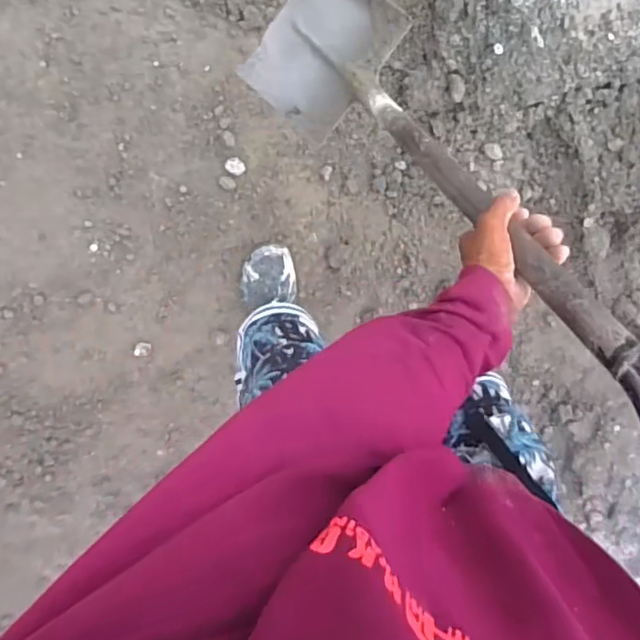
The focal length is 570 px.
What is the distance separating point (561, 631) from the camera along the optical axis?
1.012 ft

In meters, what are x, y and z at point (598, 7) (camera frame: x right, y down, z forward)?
(0.613, -0.691, 1.103)

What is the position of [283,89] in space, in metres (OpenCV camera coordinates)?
(-0.052, -0.367, 0.897)

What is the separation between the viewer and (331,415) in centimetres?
40.0

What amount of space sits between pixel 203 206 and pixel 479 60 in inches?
26.57

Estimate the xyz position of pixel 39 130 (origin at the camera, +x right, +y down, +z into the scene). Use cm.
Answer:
(-55.9, -40.2, 128.1)

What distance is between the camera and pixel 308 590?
0.223 meters

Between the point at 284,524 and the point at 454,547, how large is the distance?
0.111 m

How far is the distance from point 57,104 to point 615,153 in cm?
120.9

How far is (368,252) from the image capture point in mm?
1327

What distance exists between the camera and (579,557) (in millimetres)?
402

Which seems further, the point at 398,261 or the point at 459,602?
the point at 398,261

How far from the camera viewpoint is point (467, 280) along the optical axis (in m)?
0.499

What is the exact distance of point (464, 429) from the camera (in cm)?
76.5

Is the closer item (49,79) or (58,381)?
(49,79)

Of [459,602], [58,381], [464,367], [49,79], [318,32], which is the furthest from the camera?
[58,381]

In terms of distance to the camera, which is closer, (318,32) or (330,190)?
(318,32)

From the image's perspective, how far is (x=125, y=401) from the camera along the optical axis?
1.412 metres

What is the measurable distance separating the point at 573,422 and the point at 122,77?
4.334 feet

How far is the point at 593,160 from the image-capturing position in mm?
1184

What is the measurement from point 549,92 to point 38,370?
1260 mm

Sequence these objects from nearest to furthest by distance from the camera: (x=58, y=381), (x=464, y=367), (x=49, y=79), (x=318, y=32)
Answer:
(x=464, y=367) < (x=318, y=32) < (x=49, y=79) < (x=58, y=381)

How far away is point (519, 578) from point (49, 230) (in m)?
1.251
